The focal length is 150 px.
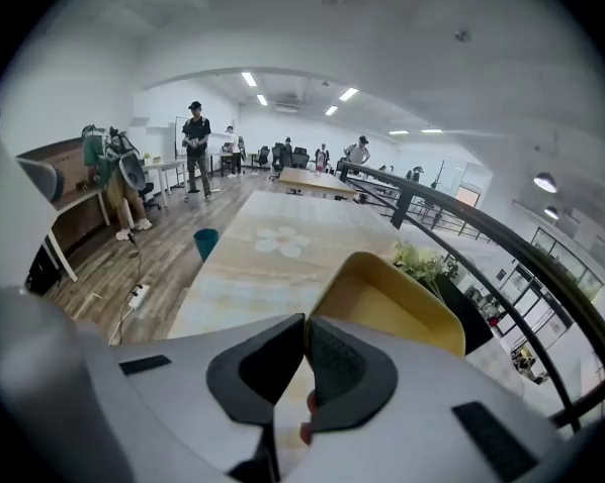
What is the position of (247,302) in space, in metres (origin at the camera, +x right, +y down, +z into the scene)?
(-0.110, 0.122, 0.285)

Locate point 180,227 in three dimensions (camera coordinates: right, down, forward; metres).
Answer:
(-1.692, -0.186, 1.803)

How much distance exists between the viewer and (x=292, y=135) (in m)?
5.61

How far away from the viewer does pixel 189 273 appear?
1.23 m

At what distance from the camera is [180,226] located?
5.986 feet

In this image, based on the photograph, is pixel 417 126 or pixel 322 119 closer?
pixel 417 126

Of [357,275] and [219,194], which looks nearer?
[357,275]

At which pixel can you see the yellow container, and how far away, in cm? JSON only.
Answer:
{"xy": [393, 305], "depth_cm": 14.2}

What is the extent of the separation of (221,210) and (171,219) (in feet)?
2.67

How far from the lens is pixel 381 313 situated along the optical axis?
13.8cm

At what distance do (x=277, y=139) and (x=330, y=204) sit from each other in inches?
253.10

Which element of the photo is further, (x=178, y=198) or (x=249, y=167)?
(x=249, y=167)

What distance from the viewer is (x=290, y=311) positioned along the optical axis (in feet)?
0.93

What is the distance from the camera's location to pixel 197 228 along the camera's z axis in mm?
1853

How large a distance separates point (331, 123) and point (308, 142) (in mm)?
1265

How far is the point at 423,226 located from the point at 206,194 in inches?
135.53

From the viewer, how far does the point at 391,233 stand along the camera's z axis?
675 mm

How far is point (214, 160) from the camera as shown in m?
5.04
